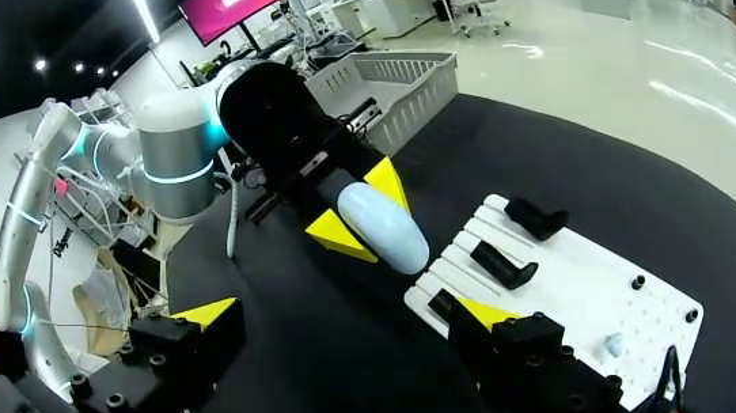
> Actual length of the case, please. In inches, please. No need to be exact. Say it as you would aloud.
Two inches
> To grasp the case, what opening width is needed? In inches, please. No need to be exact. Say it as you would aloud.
One inch
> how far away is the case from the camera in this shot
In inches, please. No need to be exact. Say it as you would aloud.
Five inches
